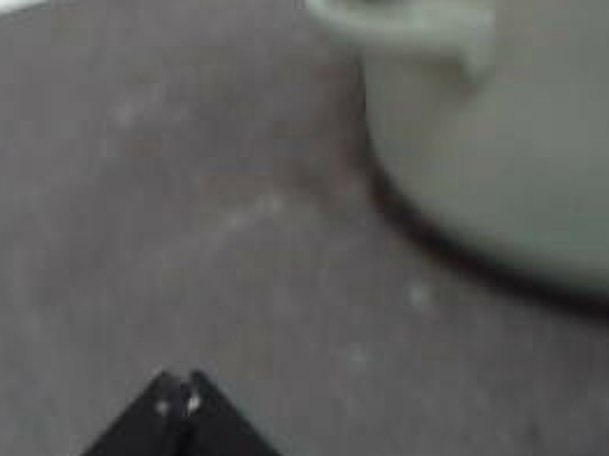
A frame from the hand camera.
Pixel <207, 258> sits 43.9 centimetres from the camera.
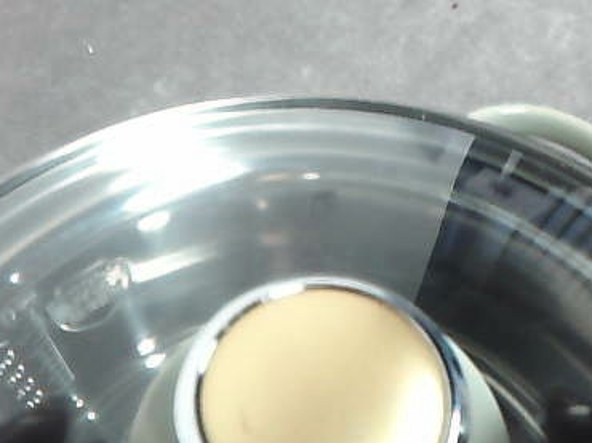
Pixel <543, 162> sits 21.6 centimetres from the camera.
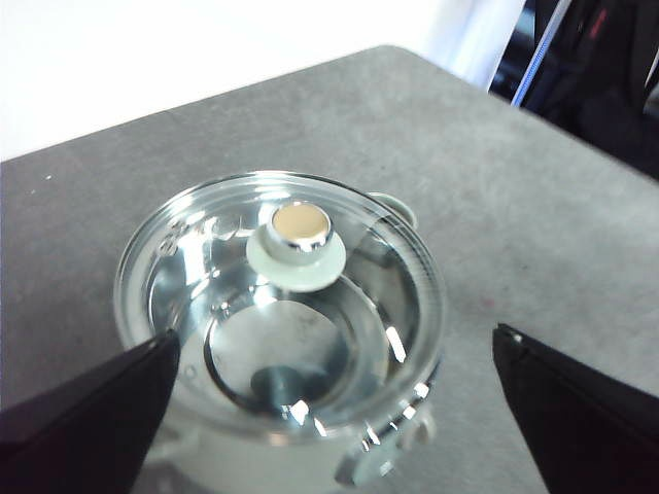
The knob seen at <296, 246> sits 30.6 centimetres from the camera.
